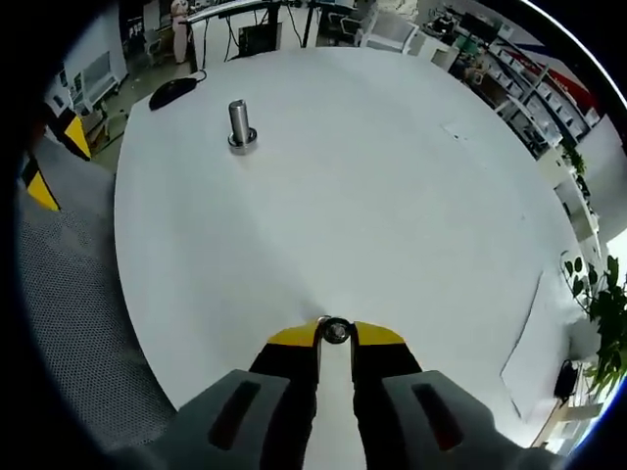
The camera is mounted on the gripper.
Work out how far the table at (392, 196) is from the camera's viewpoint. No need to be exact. 236 millimeters.
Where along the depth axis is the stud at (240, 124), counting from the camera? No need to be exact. 191 millimeters.
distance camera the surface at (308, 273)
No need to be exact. 184 millimeters.
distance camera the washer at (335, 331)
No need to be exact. 125 millimeters.
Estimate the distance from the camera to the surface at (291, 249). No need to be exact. 191 millimeters.
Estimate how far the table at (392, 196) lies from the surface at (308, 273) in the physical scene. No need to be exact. 135 millimeters.
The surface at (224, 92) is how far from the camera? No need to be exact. 285 millimeters.
